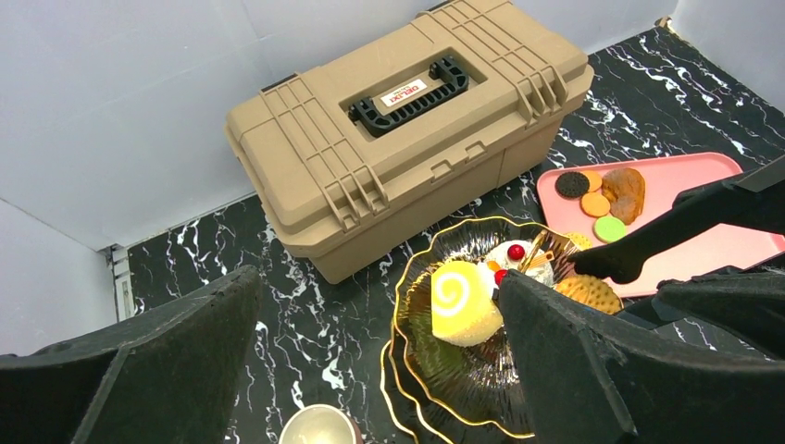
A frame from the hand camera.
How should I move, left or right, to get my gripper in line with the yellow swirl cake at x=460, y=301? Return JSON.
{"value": "right"}
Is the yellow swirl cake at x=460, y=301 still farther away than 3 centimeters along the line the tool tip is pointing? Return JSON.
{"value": true}
